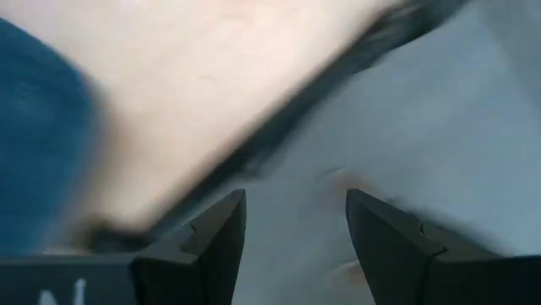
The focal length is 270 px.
Query: Between point [363, 50] and point [498, 135], which is at greater depth? Answer in a sentence.
Result: Comparing point [498, 135] and point [363, 50], the more distant object is point [498, 135].
Query: Between point [468, 254] and point [243, 86], which is at greater depth? Answer in a sentence.
Result: Comparing point [243, 86] and point [468, 254], the more distant object is point [243, 86].
Query: Between point [428, 61] and point [42, 17], which is at greater depth? Answer in a sentence.
Result: Comparing point [42, 17] and point [428, 61], the more distant object is point [428, 61].
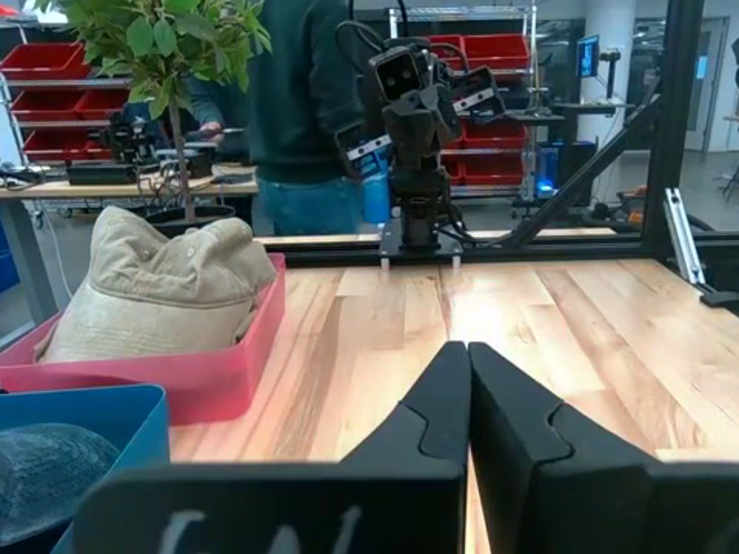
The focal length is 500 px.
Query: Between point [142, 439] and point [342, 148], which is at greater depth? Answer in a sentence.
Result: Comparing point [342, 148] and point [142, 439], the more distant object is point [342, 148].
Query: Between point [42, 183] and point [165, 357], which is at greater depth? Answer in a sentence.
Result: Comparing point [165, 357] and point [42, 183], the more distant object is point [42, 183].
Query: Between point [377, 271] and point [314, 376], which is at greater depth? Answer in a sentence.
Result: Comparing point [314, 376] and point [377, 271], the more distant object is point [377, 271].
